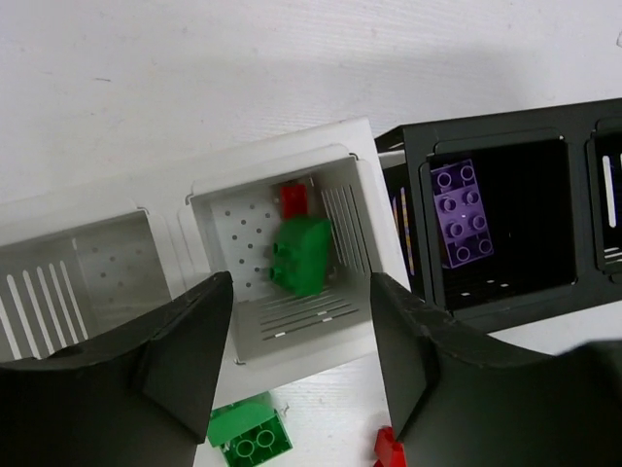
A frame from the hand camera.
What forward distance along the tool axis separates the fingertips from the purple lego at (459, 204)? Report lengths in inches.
3.3 inches
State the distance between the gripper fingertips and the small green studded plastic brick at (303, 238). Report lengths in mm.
84 millimetres
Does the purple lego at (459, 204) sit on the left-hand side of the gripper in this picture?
Nope
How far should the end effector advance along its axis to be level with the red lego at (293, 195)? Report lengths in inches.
4.2 inches
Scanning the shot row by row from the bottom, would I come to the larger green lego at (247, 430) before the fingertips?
Yep
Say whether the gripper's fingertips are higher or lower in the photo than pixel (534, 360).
Higher
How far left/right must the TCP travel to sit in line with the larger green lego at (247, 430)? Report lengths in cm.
4.1 centimetres to the left
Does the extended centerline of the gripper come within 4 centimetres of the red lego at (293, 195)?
Nope
